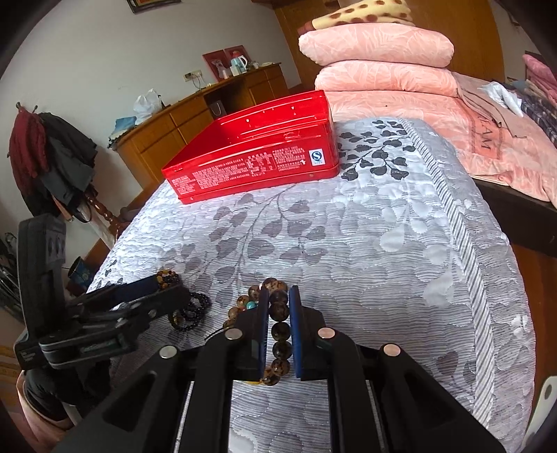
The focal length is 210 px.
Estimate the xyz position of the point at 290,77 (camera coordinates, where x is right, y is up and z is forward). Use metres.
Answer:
(0.216, 2.892, 3.071)

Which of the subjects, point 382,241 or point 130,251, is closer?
point 382,241

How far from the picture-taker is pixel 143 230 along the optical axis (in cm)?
31.7

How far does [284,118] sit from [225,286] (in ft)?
1.203

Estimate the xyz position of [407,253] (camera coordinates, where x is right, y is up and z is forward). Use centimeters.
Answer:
(10.0, -1.2, 14.5)

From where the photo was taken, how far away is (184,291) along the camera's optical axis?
15.3 cm

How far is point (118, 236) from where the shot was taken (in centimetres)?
130.9

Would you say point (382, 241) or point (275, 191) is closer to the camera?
point (382, 241)

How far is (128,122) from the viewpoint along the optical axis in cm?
127.3

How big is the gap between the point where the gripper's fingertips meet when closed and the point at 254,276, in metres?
0.056

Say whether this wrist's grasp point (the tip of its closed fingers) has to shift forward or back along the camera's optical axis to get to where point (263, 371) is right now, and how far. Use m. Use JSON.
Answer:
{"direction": "back", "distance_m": 0.063}

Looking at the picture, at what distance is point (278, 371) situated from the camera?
0.103 metres

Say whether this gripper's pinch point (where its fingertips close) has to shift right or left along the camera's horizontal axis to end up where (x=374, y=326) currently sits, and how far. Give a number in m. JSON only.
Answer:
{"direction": "right", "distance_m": 0.061}

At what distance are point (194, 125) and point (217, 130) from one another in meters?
1.442

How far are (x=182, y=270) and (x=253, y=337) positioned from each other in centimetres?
16.9

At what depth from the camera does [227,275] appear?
19.1cm

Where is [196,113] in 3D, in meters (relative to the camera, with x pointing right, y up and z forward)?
(-0.704, 1.066, 1.520)

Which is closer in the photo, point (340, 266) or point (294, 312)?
point (294, 312)

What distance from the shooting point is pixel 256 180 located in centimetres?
26.2

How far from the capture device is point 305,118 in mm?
390

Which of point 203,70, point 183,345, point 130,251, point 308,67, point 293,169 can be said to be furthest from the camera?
point 308,67

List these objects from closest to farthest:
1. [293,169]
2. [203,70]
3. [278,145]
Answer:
[278,145], [293,169], [203,70]

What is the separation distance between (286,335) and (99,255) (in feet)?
6.525

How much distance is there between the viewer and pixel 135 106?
117.5cm

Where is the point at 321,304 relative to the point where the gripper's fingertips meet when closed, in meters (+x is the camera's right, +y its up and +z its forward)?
(0.029, -0.010, 0.015)

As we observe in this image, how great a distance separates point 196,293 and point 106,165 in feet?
6.426

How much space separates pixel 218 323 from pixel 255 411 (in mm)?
77
